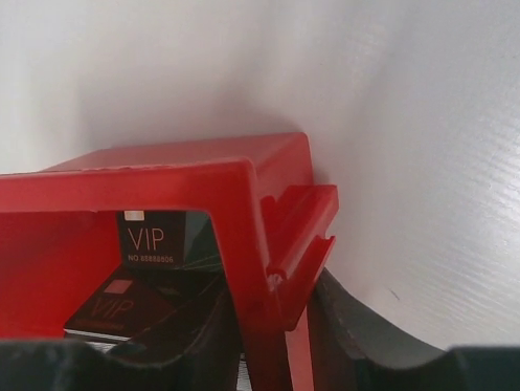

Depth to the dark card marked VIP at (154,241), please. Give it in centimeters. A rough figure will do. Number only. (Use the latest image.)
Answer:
18
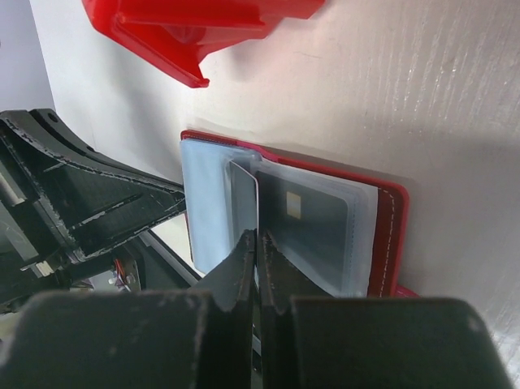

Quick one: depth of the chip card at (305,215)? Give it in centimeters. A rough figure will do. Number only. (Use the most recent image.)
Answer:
15
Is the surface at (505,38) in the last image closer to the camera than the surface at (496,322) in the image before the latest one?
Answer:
yes
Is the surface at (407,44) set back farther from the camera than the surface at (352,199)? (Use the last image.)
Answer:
no
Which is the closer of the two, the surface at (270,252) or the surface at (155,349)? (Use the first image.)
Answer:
surface at (155,349)
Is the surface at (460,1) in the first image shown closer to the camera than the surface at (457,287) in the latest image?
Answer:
no
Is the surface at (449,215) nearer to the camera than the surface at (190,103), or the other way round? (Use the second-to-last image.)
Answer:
surface at (449,215)
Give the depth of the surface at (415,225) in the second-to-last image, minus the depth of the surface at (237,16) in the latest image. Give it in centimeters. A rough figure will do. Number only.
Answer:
8
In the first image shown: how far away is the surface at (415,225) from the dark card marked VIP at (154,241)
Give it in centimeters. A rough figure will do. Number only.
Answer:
12
